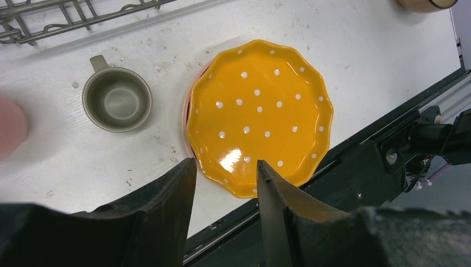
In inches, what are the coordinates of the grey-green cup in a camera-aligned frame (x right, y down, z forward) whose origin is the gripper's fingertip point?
-5.3, -2.6, 5.3

